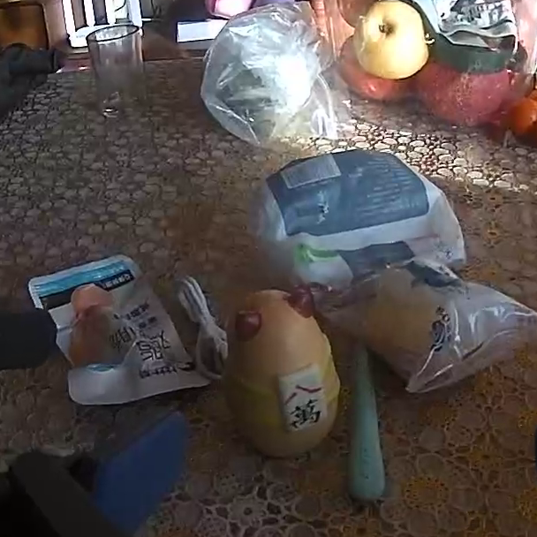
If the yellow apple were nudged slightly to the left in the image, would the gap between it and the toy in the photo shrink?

Yes.

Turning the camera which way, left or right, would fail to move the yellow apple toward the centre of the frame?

Left.

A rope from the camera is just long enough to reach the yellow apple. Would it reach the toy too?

Yes.

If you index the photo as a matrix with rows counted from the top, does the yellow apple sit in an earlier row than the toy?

Yes.

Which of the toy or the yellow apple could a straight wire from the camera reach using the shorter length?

The toy.

